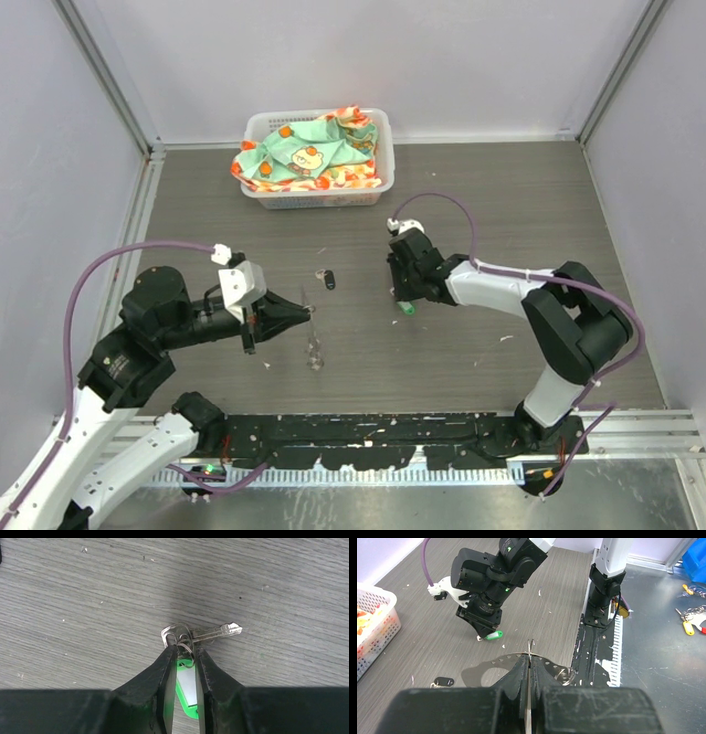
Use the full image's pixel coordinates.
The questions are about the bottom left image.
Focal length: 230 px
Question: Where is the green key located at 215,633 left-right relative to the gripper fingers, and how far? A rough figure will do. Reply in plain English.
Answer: 0.02 m to the right.

